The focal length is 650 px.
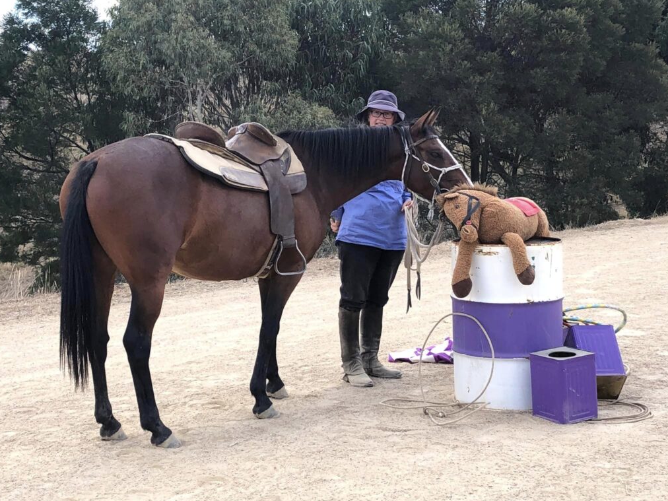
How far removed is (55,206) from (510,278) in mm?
11636

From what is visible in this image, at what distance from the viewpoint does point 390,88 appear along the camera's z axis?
49.5 ft

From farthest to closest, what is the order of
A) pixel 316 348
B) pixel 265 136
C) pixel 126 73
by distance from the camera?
pixel 126 73 > pixel 316 348 > pixel 265 136

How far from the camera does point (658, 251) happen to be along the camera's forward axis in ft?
31.3

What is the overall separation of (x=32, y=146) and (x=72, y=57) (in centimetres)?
214

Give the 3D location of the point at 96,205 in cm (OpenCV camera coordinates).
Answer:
(-124, -23, 339)

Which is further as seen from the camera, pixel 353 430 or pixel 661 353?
pixel 661 353

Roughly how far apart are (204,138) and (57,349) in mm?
3234

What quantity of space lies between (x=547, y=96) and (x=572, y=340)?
12.1 metres

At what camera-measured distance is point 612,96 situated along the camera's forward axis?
50.5 feet

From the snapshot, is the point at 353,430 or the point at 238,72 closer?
the point at 353,430

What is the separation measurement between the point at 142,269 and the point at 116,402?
1.51 meters

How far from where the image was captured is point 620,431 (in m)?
3.47

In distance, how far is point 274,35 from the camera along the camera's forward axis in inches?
514

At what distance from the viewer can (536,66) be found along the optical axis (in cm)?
1482

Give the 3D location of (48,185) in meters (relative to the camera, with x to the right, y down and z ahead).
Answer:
(-5.84, -1.34, 13.28)

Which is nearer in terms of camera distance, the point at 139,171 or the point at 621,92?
the point at 139,171

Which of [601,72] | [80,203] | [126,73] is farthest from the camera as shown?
[601,72]

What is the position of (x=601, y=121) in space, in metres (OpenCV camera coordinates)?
(6.22, -3.01, 15.11)

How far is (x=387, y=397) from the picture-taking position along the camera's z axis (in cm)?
437

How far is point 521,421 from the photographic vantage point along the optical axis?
3.73m

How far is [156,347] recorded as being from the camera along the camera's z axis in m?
6.13

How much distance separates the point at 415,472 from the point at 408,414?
0.97m
